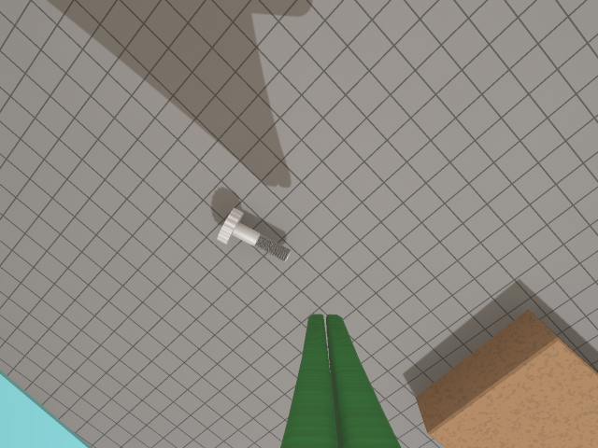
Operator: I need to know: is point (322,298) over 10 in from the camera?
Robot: no
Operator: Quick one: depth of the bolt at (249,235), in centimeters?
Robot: 13.7 cm.
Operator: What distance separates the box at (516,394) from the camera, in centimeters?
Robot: It's about 13.9 cm away.
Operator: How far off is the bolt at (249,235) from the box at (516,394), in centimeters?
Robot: Around 12.3 cm.
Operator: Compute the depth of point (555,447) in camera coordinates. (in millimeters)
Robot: It's roughly 145 mm from the lens.
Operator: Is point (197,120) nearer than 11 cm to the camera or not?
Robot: no
